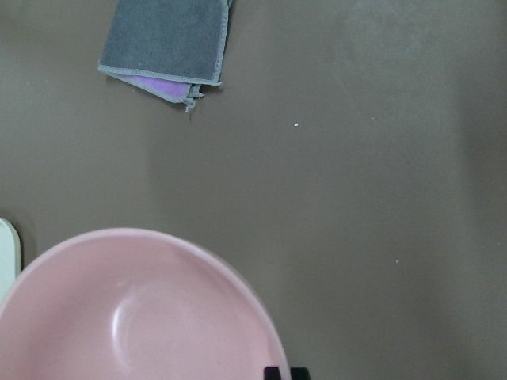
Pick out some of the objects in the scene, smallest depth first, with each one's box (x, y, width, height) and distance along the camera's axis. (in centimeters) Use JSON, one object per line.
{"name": "gray cloth", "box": [98, 0, 133, 86], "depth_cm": 34.4}
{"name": "white plastic object", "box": [0, 218, 21, 83], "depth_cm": 41.7}

